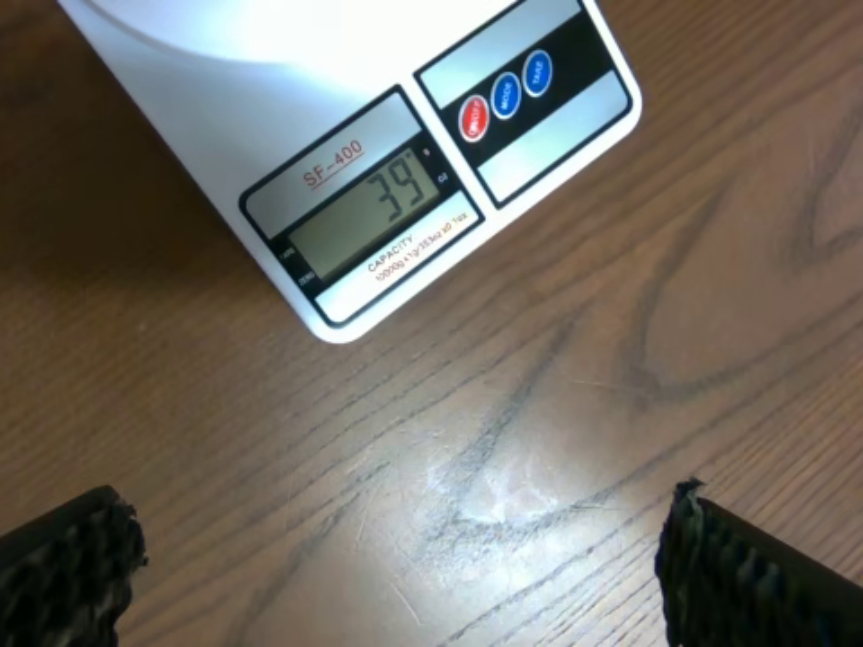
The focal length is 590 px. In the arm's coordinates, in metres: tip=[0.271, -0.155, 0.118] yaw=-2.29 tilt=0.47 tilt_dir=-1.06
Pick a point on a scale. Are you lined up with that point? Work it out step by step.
Scale: at (373, 124)
Where the gripper would land: (343, 409)
Error right in the image ~ 0.007 m
Error up in the image ~ 0.099 m
Image right, in the arm's axes = (cos(yaw), sin(yaw)) = (cos(-2.29), sin(-2.29)) = (-0.659, -0.752)
Image up, in the arm's axes = (-sin(yaw), cos(yaw)) = (0.752, -0.659)
Move = error right * image right + error up * image up = 0.007 * (-0.659, -0.752) + 0.099 * (0.752, -0.659) = (0.070, -0.071) m
Target = tip + move = (0.271, -0.155) + (0.070, -0.071) = (0.341, -0.226) m
Distance to move = sqrt(0.070**2 + (-0.071)**2) = 0.100 m
Lined up (within 0.02 m)? 0.100 >= 0.02, so no
